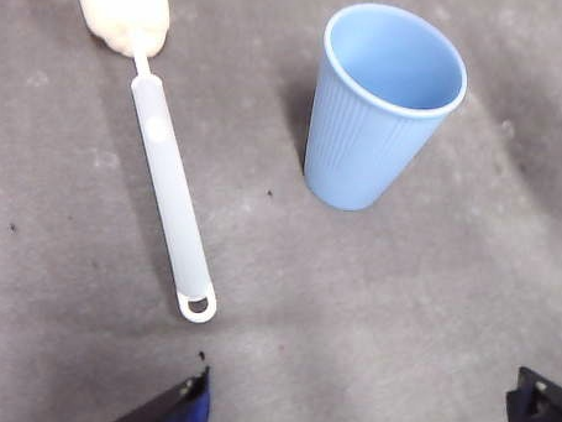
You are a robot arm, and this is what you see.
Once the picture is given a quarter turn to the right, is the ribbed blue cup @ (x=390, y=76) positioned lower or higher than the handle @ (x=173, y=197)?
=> lower
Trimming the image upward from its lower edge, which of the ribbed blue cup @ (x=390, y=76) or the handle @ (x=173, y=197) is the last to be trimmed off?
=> the ribbed blue cup
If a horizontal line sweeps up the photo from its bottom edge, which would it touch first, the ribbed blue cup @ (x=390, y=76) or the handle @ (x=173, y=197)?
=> the handle
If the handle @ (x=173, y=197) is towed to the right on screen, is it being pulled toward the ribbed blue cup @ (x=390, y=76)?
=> yes
